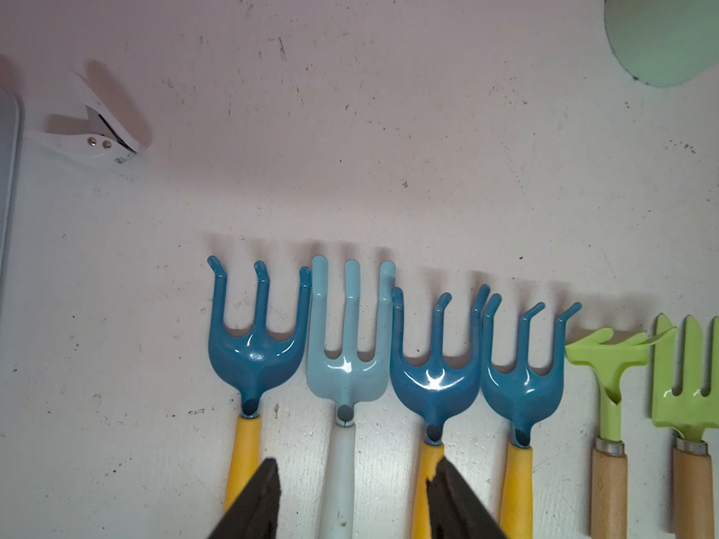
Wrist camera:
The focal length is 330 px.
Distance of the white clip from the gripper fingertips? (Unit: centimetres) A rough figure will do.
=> 25 cm
